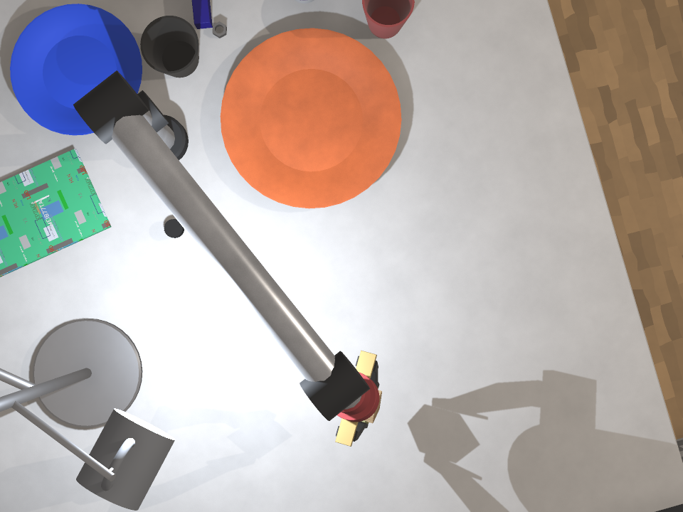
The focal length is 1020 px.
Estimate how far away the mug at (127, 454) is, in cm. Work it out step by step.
Actual size ~ 9.1 cm
Opposite edges: (104, 498), (145, 421)
Apparent size = sqrt((145 - 104)**2 + (498 - 421)**2) = 87 px
Distance = focal length * actual size / apparent size = 1020 * 9.1 / 87 = 106.7 cm
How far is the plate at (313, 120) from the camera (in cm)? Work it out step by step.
Actual size ~ 25.5 cm
Opposite edges: (247, 54), (374, 181)
Apparent size = sqrt((374 - 247)**2 + (181 - 54)**2) = 180 px
Distance = focal length * actual size / apparent size = 1020 * 25.5 / 180 = 144.5 cm
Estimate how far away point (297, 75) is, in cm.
145.8
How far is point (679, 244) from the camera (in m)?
2.120
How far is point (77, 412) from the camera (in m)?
1.436
